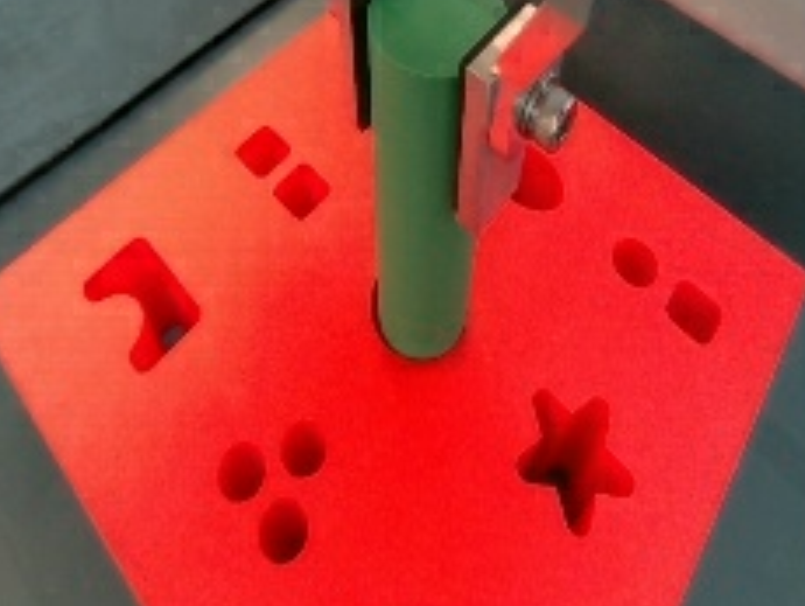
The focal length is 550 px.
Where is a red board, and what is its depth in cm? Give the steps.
Pixel: (292, 502)
Opposite edges: (22, 256), (707, 533)
Size in pixels = sqrt((707 - 22)^2 + (533 - 256)^2) = 739 px
Real size ≈ 24.9 cm
Distance = focal length * real size / size in pixels = 550 * 24.9 / 739 = 18.5 cm
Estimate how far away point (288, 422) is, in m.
0.179
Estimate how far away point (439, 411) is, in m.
0.183
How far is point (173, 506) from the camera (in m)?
0.165
